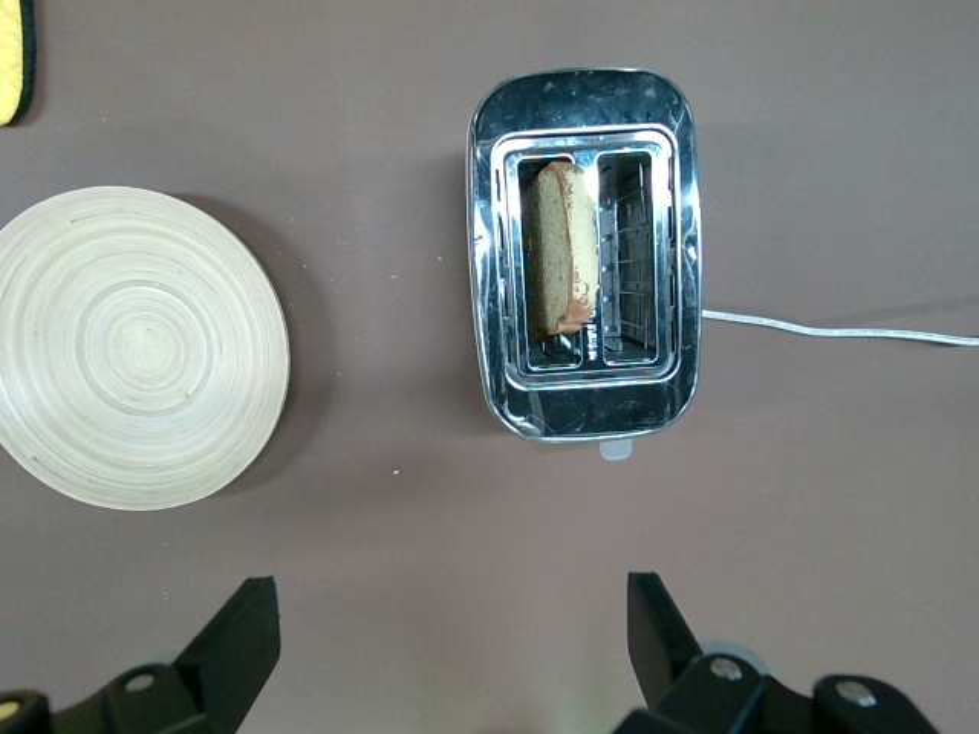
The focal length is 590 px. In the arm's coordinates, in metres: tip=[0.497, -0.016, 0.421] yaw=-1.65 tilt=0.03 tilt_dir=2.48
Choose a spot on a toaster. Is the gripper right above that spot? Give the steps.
Toaster: at (617, 381)
Spot straight below the gripper: (484, 369)
Gap right in the image ≈ 0.094 m
Gap up in the image ≈ 0.017 m (as if seen from straight overhead; perspective puts the point's pixel below the landing spot)
Image right, in the arm's axes = (cos(yaw), sin(yaw)) = (cos(-1.65), sin(-1.65)) = (-0.079, -0.997)
Image up, in the arm's axes = (-sin(yaw), cos(yaw)) = (0.997, -0.079)
Move = gap right * image right + gap up * image up = 0.094 * (-0.079, -0.997) + 0.017 * (0.997, -0.079) = (0.010, -0.095) m
New position = tip + move = (0.497, -0.016) + (0.010, -0.095) = (0.507, -0.111) m
Distance to move = sqrt(0.010^2 + (-0.095)^2) = 0.096 m
Lined up (within 0.02 m)? 0.096 >= 0.02, so no
